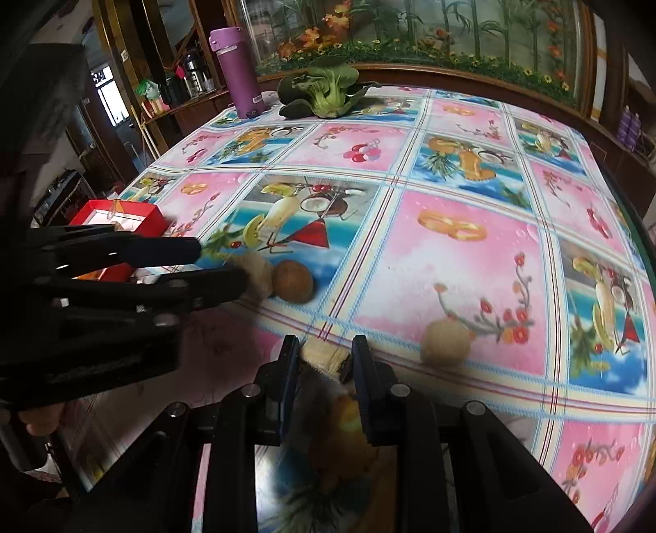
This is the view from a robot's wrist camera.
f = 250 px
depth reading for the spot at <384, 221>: 7 inches.
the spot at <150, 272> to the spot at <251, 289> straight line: 5 inches.
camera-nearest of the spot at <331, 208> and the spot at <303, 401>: The spot at <303, 401>.
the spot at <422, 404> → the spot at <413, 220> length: 5 inches.
